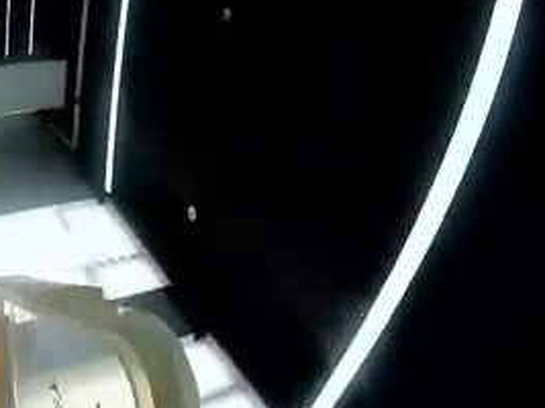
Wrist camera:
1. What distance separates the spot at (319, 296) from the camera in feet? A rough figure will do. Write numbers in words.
Nine feet.
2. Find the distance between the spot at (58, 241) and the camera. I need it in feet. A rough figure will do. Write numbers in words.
Thirteen feet.
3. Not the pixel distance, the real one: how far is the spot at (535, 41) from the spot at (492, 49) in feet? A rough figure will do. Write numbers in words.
One foot.
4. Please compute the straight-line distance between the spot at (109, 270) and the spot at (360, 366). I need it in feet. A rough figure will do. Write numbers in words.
Eight feet.
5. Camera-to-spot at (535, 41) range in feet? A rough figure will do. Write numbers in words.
Five feet.
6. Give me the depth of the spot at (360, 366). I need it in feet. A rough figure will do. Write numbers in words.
Seven feet.
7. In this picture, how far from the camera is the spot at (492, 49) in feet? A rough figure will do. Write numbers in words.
Five feet.
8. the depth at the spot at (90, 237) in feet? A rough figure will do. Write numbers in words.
Thirteen feet.
